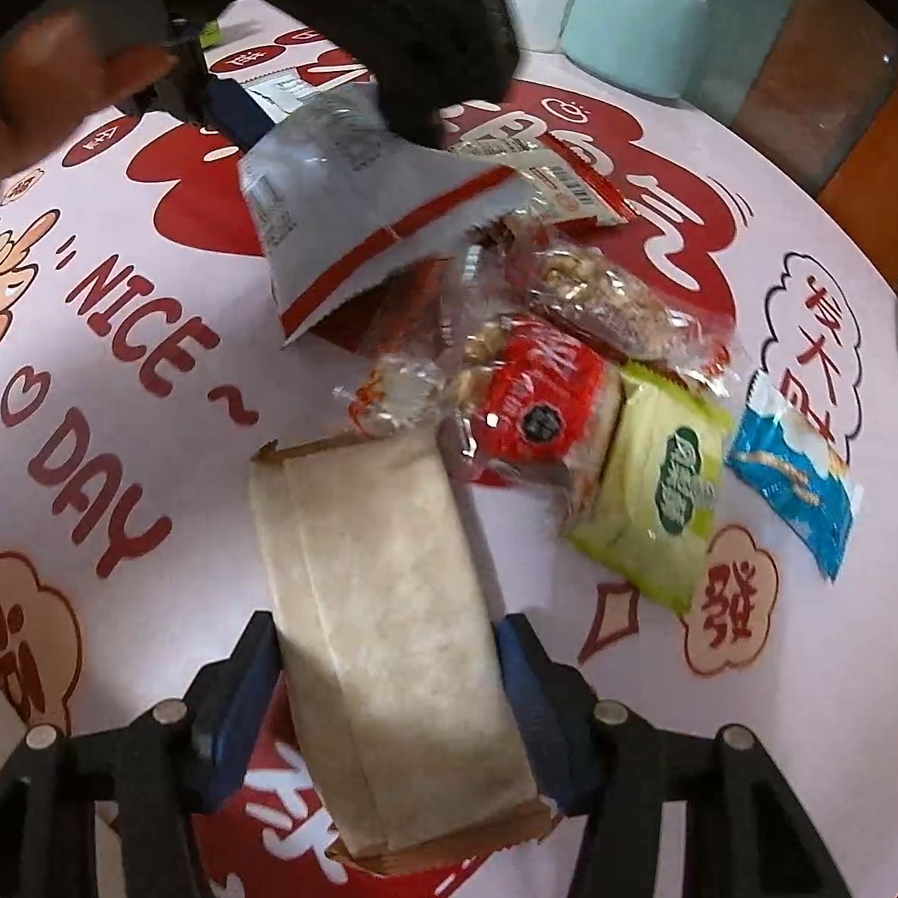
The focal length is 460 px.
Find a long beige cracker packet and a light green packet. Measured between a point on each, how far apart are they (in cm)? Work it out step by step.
Long beige cracker packet: pixel (410, 742), depth ≈ 10.7 cm
Light green packet: pixel (649, 521), depth ≈ 11.8 cm
Difference across the image ≈ 9.0 cm
Depth difference = 11.8 − 10.7 = 1.1 cm
Distance = √(difference across the image² + depth difference²) = √(9.0² + 1.1²) = 9.1 cm
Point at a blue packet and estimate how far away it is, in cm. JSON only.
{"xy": [779, 456], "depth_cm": 12.3}
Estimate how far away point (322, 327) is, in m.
0.150
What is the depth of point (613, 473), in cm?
12.4
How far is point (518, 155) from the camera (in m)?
0.159
